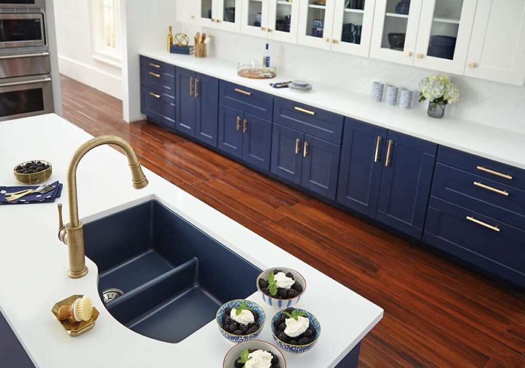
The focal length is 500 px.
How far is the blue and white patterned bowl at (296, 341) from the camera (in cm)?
146.0
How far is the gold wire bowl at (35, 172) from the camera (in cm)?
235.7
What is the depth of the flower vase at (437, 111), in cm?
385.4
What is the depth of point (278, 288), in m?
1.623
